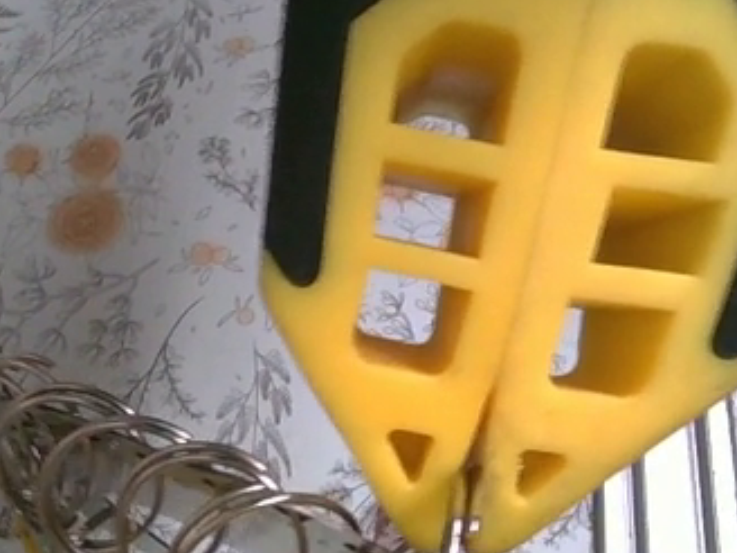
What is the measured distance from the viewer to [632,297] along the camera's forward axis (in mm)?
86

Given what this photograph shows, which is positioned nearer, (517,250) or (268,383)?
(517,250)

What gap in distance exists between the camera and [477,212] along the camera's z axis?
87mm

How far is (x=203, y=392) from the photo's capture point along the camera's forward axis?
406 mm

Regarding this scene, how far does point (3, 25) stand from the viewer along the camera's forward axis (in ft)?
1.701

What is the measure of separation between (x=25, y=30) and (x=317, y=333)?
495mm

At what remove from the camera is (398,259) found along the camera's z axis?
86 mm

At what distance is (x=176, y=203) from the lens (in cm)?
45.6

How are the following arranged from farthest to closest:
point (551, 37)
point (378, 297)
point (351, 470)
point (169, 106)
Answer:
point (169, 106) > point (378, 297) > point (351, 470) > point (551, 37)

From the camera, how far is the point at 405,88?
0.089 meters

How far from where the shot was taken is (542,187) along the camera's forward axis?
8.3cm

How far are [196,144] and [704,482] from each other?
30.4 cm

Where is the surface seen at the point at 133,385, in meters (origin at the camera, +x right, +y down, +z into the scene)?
(-0.110, 0.051, 0.408)

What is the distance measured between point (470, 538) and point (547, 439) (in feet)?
0.047

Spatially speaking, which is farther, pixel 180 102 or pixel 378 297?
pixel 180 102

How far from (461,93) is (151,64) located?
17.35 inches

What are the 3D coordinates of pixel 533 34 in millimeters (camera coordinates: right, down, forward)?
(15, -21, 78)

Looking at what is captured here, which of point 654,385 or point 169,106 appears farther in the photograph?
point 169,106

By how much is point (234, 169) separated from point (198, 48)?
0.091m

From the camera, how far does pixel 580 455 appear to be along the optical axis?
93 mm

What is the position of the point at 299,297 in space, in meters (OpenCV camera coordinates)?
(-0.007, 0.002, 0.088)

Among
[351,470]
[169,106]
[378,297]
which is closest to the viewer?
[351,470]
